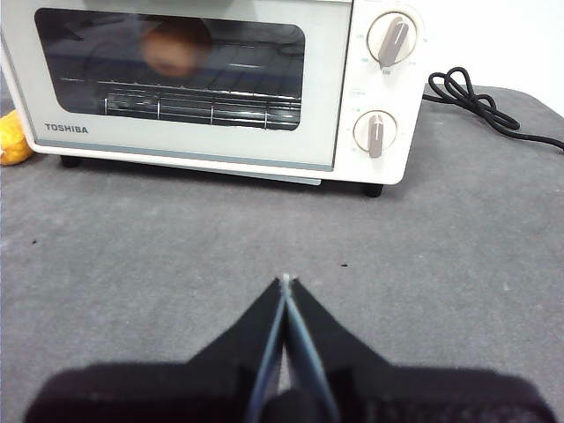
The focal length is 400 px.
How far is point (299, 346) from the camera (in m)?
0.098
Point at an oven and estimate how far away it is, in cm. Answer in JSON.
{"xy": [291, 90], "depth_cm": 33.3}
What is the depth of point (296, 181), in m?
0.387
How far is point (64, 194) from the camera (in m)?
0.373
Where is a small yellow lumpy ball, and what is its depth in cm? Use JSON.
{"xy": [16, 150], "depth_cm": 39.7}
